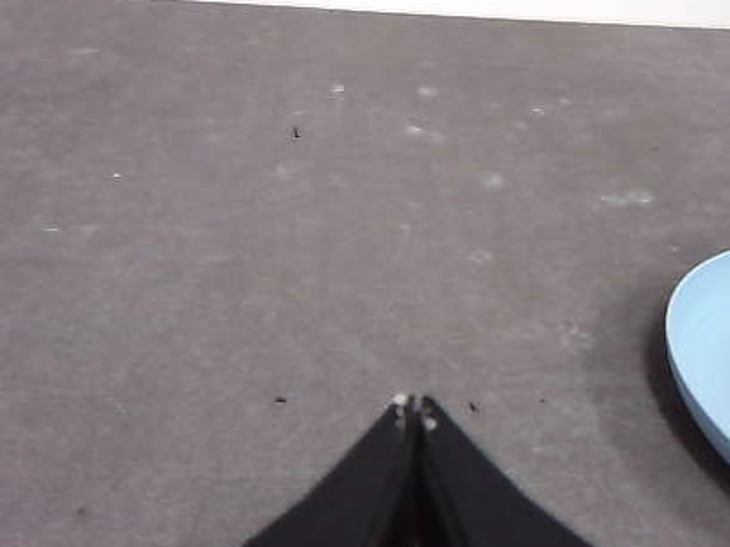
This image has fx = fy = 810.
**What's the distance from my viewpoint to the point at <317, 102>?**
554mm.

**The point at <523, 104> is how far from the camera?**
580mm.

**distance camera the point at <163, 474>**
275mm.

